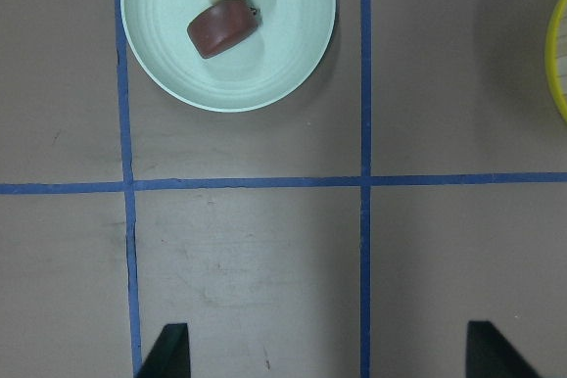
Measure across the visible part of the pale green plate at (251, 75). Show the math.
Actual size ≈ 19.6 cm
Edge pixels: (123, 22), (333, 22)
Size in the image = 333 - 123 = 210 px
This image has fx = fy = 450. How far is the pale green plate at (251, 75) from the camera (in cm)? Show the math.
Depth = focal length * actual size / size in the image = 450 * 19.6 / 210 = 42.0 cm
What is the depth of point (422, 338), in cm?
47.8
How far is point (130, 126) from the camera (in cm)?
45.5
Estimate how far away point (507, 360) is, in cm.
12.0
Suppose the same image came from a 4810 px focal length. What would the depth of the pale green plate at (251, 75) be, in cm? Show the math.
Depth = focal length * actual size / size in the image = 4810 * 19.6 / 210 = 448.9 cm
